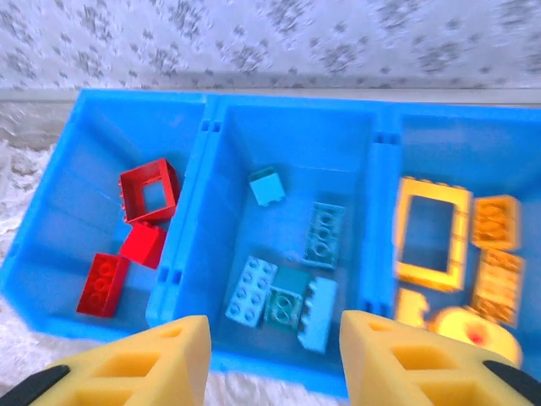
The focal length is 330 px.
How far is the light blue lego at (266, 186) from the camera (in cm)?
39.0
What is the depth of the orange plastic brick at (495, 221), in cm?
31.7
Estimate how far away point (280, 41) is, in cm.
38.7
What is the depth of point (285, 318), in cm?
31.7
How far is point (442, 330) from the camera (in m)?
0.277
